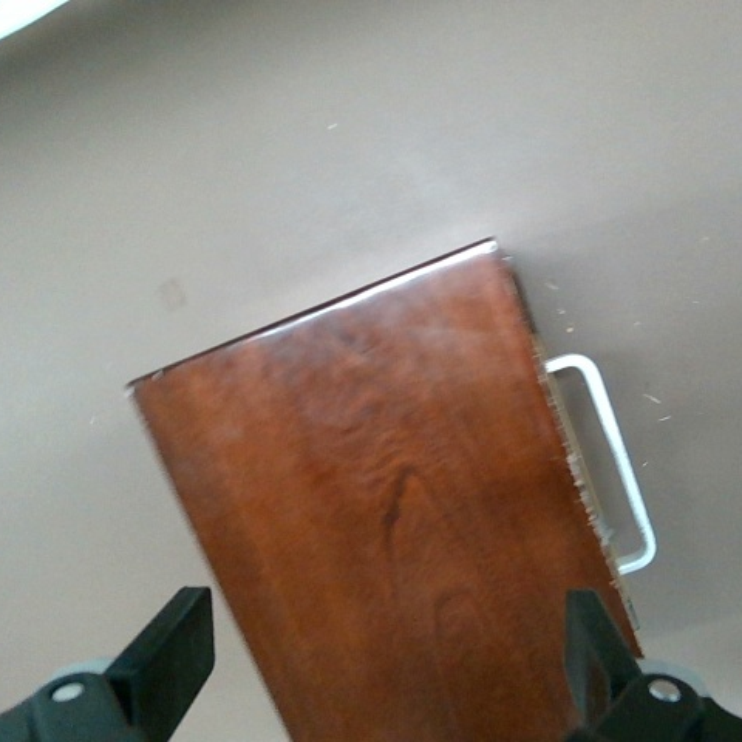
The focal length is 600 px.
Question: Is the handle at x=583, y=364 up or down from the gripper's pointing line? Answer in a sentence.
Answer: In the gripper's frame, pointing straight at the handle at x=583, y=364 requires the gripper to move up.

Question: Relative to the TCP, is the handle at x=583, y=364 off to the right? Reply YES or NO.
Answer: YES

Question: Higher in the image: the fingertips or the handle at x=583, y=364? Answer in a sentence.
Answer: The handle at x=583, y=364 is higher in the image.

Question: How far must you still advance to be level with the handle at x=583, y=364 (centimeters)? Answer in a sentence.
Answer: In the pointing direction, the distance still to close between the jaws and the handle at x=583, y=364 is 40.3 centimeters.

